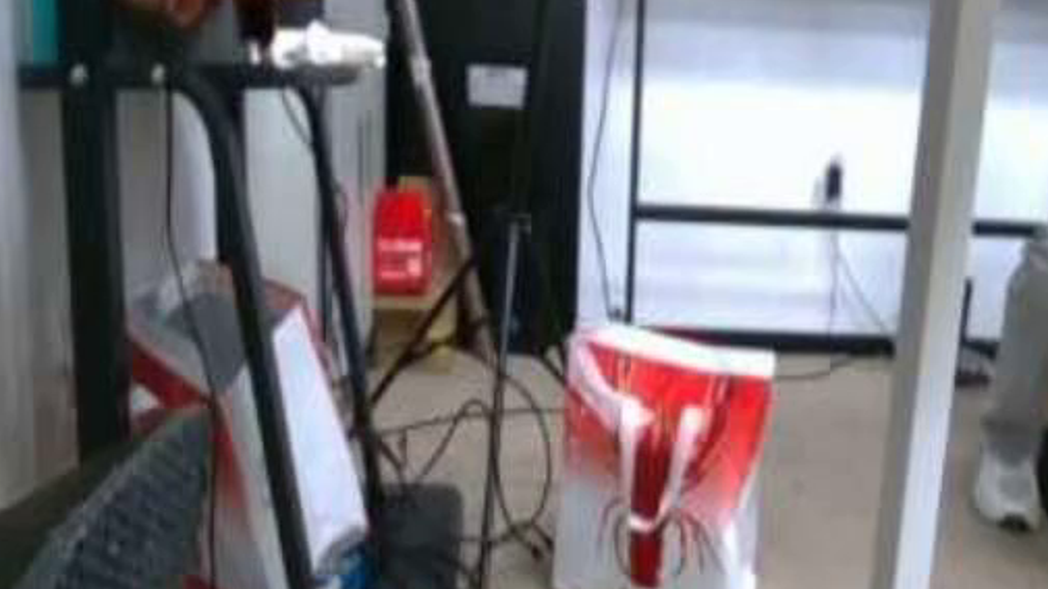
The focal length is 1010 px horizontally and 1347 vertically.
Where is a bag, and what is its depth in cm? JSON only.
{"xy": [667, 415], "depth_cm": 142.1}
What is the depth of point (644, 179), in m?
2.959
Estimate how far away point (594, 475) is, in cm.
147.5
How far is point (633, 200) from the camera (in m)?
2.679
